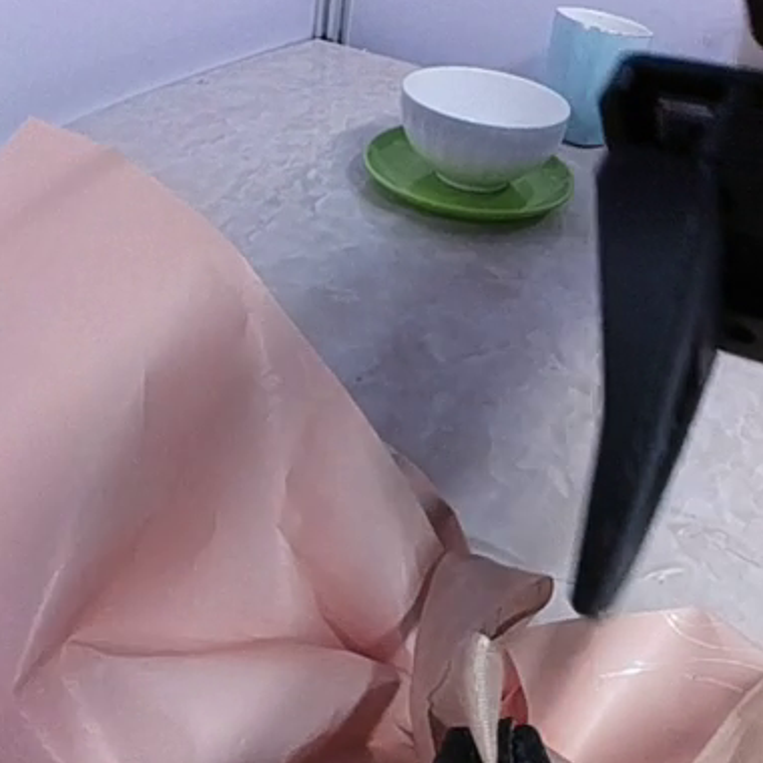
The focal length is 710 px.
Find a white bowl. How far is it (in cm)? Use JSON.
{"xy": [484, 129], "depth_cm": 41.3}
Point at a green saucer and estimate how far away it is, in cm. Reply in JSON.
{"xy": [394, 165], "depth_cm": 47.5}
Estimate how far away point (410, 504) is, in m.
0.184
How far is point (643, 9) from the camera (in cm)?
62.6
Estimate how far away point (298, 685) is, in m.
0.141
